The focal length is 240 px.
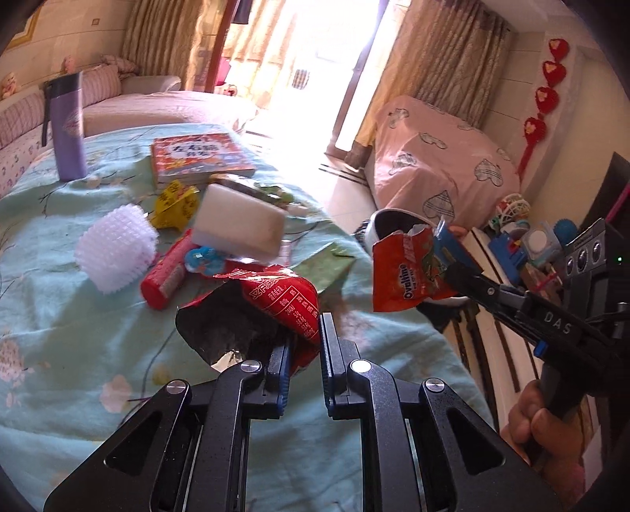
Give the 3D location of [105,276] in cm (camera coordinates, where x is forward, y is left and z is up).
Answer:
(15.7, 17.0, -1.5)

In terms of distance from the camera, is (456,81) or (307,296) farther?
(456,81)

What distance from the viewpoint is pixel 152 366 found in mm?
149

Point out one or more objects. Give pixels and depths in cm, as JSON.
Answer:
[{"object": "yellow wrapper", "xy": [175, 203], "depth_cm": 23.1}, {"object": "white spiky foam sleeve", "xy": [116, 244], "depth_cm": 16.5}, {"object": "red snack wrapper", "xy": [276, 299], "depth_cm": 9.7}, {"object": "green packet", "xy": [327, 268], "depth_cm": 22.0}, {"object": "red tube", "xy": [167, 276], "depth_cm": 18.3}, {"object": "white foam block", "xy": [240, 225], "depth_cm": 19.7}]

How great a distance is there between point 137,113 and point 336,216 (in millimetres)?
1344

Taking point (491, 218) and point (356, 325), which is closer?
point (356, 325)

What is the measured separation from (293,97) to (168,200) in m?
3.512

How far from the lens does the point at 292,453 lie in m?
0.132

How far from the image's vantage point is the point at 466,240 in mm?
1163

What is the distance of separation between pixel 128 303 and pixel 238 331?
0.157 metres

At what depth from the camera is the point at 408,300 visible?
0.537 feet

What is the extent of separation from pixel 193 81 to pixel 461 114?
8.319ft

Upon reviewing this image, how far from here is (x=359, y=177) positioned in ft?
6.498

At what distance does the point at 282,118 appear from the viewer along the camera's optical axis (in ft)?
9.640

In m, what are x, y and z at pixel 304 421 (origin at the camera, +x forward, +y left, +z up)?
(0.152, -0.001, -0.121)

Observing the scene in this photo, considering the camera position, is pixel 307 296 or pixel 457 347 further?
pixel 457 347

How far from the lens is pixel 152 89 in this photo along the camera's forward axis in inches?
56.08

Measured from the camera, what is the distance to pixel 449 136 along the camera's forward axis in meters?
1.260
